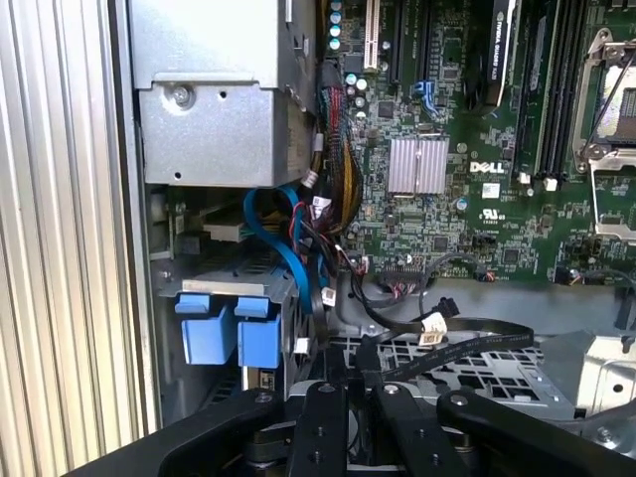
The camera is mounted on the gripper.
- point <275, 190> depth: 26.7 cm
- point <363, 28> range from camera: 29.1 cm
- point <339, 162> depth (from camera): 24.2 cm
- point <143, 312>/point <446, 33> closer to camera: point <143, 312>
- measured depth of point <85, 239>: 37.3 cm
